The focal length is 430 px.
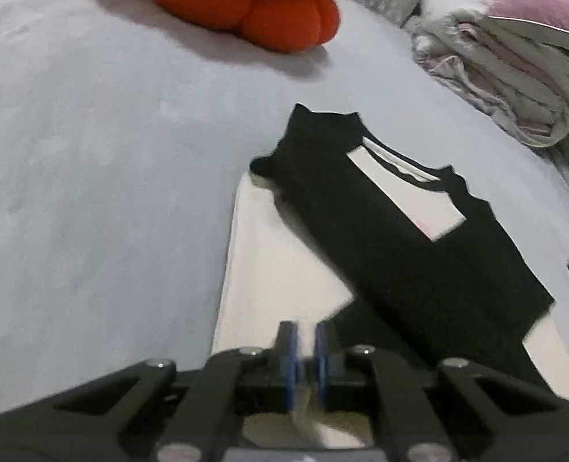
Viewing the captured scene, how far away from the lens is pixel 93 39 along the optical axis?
359mm

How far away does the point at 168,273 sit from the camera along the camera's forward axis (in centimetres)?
22.7

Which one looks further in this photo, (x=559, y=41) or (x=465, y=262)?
(x=559, y=41)

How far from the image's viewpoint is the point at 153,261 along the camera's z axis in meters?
0.227

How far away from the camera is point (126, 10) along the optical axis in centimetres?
44.2

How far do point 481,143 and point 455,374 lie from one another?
0.815m

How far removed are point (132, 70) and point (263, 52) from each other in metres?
0.235

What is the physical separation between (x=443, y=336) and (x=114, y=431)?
265mm

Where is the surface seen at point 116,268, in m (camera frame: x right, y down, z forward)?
(-0.088, 0.020, 0.211)

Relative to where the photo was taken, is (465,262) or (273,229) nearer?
(273,229)

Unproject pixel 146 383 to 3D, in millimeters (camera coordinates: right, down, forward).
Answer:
(-29, 31, 81)

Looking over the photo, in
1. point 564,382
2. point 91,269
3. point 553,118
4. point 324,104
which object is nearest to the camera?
point 91,269

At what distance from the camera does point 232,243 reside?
0.261 meters

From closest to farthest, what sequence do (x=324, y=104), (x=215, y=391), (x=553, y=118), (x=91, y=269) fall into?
1. (x=215, y=391)
2. (x=91, y=269)
3. (x=324, y=104)
4. (x=553, y=118)

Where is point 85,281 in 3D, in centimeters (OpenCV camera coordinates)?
(-9.9, 2.5, 19.6)

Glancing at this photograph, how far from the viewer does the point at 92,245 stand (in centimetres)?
21.2

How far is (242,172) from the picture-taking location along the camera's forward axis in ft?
1.077

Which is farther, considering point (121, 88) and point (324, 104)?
point (324, 104)

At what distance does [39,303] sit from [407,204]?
1.153ft

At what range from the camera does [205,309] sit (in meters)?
0.223

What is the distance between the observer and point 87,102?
0.292 meters

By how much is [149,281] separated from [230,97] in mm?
247
